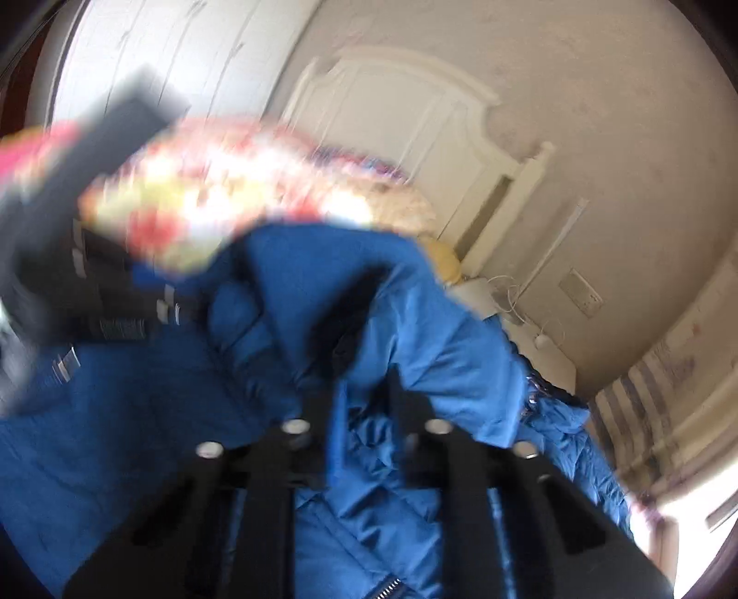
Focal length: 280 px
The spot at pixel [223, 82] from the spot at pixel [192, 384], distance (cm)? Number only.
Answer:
210.1
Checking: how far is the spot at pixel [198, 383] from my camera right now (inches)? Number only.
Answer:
5.1
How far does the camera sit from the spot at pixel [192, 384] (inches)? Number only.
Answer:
5.1
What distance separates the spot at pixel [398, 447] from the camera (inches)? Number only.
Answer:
3.0
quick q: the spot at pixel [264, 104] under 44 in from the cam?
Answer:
No
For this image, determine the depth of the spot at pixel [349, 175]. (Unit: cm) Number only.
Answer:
81.9
